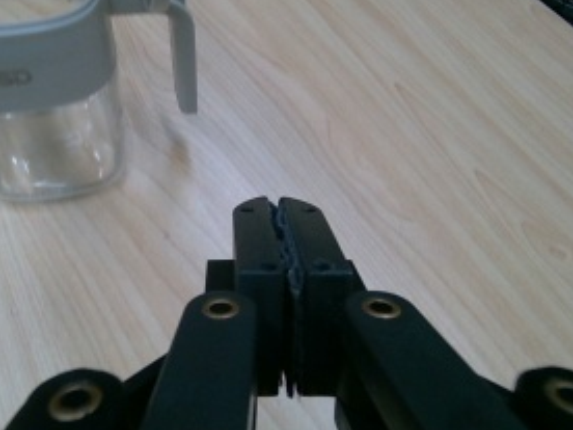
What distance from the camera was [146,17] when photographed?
11.31 inches

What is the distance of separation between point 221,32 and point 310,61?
2.47 inches

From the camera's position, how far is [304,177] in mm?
255

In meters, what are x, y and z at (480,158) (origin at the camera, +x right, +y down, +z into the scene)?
(0.118, -0.035, 0.291)

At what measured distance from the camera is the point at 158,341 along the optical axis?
0.20 meters

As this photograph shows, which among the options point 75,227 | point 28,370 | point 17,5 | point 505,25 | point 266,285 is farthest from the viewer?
point 505,25

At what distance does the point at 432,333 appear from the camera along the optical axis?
0.219ft

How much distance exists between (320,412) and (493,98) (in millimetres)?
239

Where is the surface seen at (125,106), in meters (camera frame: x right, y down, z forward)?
(-0.093, -0.062, 0.250)

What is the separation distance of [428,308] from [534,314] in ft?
0.19

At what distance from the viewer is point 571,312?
252 millimetres

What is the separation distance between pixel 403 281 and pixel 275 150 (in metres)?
0.10

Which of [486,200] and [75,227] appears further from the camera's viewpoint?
[486,200]

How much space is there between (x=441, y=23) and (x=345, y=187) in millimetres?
179

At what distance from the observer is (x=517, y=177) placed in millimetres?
290

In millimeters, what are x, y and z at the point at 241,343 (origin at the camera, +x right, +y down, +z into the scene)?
(-6, 18, 63)

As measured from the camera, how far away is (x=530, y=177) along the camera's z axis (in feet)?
0.96

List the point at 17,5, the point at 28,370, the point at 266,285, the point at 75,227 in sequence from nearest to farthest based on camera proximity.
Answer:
1. the point at 266,285
2. the point at 28,370
3. the point at 75,227
4. the point at 17,5

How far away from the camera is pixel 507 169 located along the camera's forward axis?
291 mm

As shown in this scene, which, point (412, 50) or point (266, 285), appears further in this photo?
point (412, 50)

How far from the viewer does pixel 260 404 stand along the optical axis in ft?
0.63

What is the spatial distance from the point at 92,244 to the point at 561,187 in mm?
275

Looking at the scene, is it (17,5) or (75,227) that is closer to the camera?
(75,227)
